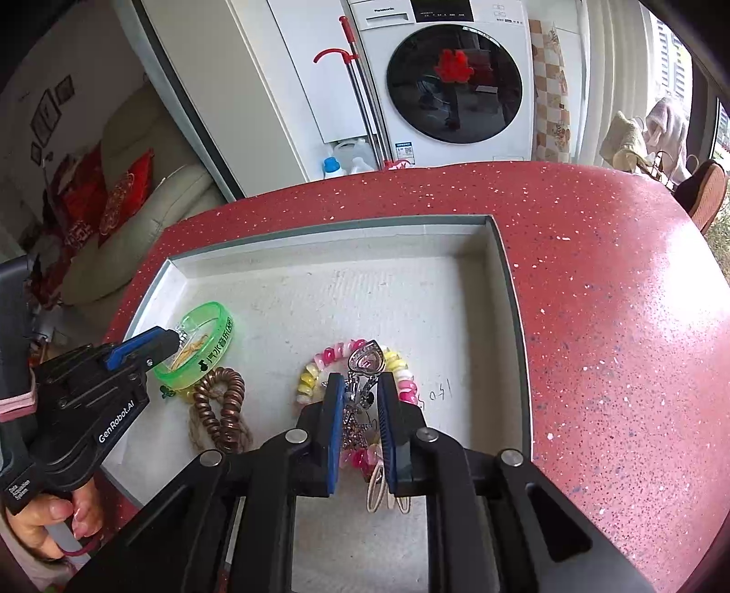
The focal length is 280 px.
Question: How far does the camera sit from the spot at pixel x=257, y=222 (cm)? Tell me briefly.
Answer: About 28.8 centimeters.

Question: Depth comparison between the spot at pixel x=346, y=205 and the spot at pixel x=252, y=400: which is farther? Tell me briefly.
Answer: the spot at pixel x=346, y=205

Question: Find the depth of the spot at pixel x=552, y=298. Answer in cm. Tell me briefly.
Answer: Roughly 14.9 centimeters from the viewpoint.

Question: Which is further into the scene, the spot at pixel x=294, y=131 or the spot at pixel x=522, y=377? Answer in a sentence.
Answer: It's the spot at pixel x=294, y=131.

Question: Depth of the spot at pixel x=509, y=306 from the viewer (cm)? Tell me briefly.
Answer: Depth: 12.2 centimeters.

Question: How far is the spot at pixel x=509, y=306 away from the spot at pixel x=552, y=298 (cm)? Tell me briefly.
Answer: About 5.9 centimeters, straight-line.

